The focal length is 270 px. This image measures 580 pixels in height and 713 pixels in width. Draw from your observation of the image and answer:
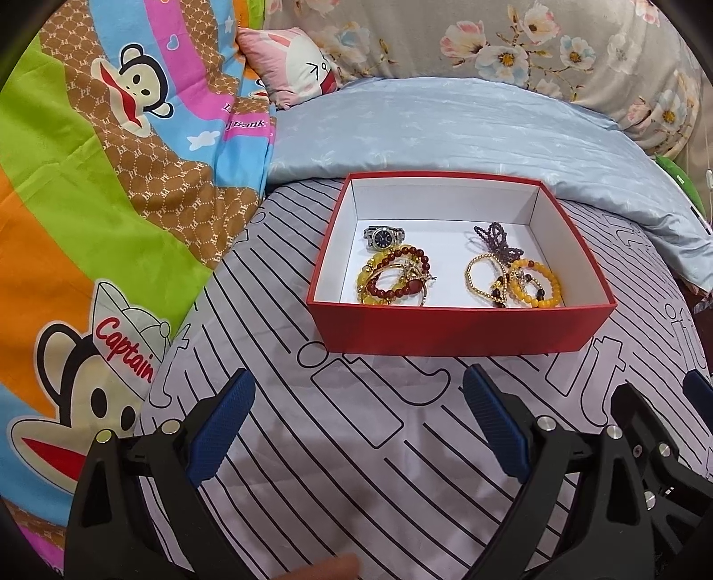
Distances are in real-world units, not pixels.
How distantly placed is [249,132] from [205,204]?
0.196 metres

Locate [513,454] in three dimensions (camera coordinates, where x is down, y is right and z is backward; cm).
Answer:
(5.0, 4.7, -6.2)

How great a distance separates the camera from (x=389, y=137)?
1.393 feet

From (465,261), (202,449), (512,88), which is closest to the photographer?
(202,449)

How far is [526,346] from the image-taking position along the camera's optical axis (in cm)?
17.9

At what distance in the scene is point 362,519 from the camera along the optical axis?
5.22 inches

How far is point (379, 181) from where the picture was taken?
28.7 cm

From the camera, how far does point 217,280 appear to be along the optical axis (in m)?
0.287

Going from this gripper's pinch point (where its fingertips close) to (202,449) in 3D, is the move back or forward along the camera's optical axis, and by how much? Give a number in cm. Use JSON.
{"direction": "back", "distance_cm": 6.7}

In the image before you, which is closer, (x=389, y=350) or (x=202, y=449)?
(x=202, y=449)

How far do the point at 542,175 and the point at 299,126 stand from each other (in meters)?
0.499

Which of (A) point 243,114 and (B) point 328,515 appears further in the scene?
(A) point 243,114

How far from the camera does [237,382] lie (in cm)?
9.7

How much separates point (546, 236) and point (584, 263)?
0.083m

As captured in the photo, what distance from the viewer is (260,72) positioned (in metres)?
0.624

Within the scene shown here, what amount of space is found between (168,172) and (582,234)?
59.3 centimetres

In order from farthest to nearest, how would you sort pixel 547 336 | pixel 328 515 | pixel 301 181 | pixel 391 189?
pixel 301 181 → pixel 391 189 → pixel 547 336 → pixel 328 515

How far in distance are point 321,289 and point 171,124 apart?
431 millimetres

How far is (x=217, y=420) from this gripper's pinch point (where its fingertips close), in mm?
72

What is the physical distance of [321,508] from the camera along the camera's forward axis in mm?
140

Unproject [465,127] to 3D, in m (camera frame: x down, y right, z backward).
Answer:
(-0.325, 0.220, -0.451)

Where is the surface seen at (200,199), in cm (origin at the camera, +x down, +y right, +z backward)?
(-13.9, -24.0, -35.6)

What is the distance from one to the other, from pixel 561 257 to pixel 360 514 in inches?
11.19

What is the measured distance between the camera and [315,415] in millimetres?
185

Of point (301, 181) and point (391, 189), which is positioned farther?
point (301, 181)

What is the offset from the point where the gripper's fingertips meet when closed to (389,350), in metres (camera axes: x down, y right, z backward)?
(0.011, 0.025, -0.073)

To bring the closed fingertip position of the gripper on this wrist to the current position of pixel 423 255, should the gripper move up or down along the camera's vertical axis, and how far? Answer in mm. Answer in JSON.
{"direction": "up", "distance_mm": 68}
